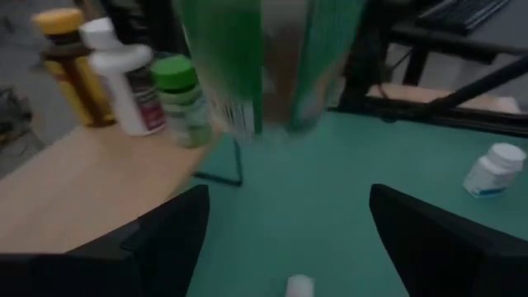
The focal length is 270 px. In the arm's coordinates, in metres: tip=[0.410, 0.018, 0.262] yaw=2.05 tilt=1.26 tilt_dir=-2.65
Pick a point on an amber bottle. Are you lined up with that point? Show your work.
Amber bottle: at (70, 58)
Going straight down, the gripper lands: below the picture
Error right in the picture ≈ -0.232 m
Error up in the picture ≈ 0.222 m
Picture right, in the arm's axes = (cos(yaw), sin(yaw)) = (cos(2.05), sin(2.05)) = (-0.461, 0.887)
Picture up, in the arm's axes = (-sin(yaw), cos(yaw)) = (-0.887, -0.461)
Move = error right · picture right + error up · picture up = -0.232 · (-0.461, 0.887) + 0.222 · (-0.887, -0.461) = (-0.090, -0.308) m
Goal = tip + move = (0.410, 0.018) + (-0.090, -0.308) = (0.320, -0.290) m
Length of the move = √((-0.090)² + (-0.308)²) = 0.321 m
Lined up (within 0.02 m)? 0.321 ≥ 0.02, so no
